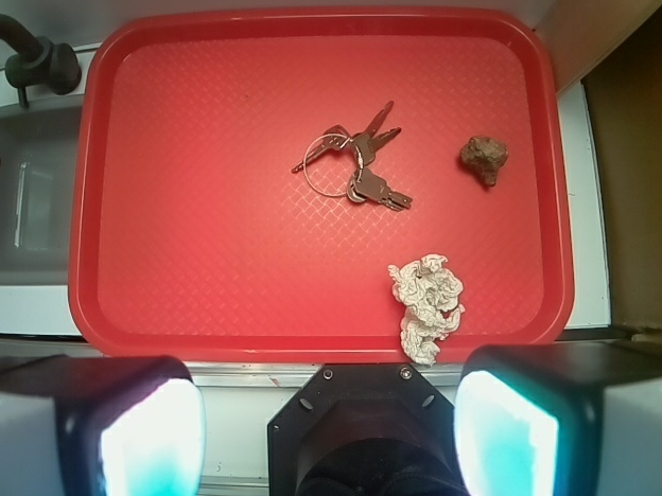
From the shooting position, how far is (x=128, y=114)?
30.2 centimetres

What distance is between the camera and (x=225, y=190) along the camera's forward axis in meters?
0.295

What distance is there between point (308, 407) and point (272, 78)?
0.277 metres

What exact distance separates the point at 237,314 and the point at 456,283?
0.177 m

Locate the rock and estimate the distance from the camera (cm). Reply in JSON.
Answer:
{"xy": [483, 156], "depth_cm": 28.6}

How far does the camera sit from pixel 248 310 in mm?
283

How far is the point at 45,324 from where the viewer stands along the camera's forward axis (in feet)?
0.971

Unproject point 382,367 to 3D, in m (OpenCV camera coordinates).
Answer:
(0.039, 0.091, 0.266)

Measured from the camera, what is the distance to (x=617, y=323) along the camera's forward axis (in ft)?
0.963

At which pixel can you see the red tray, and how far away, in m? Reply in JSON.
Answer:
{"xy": [313, 348], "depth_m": 0.269}

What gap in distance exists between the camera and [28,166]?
1.038 feet

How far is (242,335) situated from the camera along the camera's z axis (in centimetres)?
28.0

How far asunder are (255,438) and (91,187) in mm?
253

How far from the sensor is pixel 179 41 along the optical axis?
1.027 ft

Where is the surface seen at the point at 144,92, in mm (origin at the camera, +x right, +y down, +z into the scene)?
(-169, -142, 305)

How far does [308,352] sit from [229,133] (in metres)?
0.197

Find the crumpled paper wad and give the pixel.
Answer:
(428, 304)
